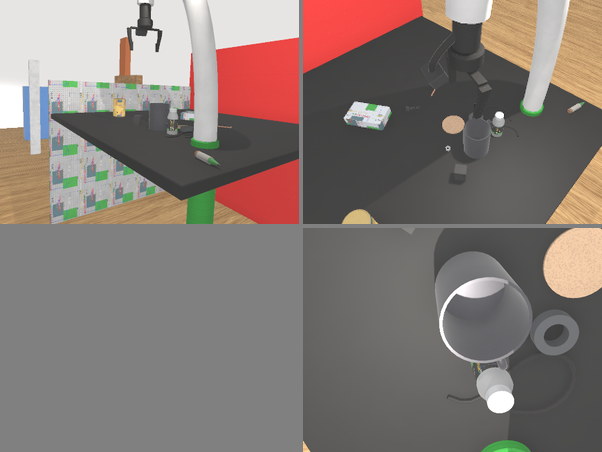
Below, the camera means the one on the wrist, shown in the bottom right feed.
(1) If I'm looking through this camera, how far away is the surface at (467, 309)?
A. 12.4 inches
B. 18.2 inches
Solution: B.
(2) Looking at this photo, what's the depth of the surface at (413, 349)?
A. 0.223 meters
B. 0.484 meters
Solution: B.
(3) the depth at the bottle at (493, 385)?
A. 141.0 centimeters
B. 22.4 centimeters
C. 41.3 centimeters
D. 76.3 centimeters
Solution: C.
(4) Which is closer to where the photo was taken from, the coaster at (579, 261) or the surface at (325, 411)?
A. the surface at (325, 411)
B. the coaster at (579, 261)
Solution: B.
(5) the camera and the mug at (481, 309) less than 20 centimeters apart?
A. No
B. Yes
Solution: A.
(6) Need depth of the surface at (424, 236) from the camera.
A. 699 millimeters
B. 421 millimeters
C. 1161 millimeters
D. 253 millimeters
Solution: B.
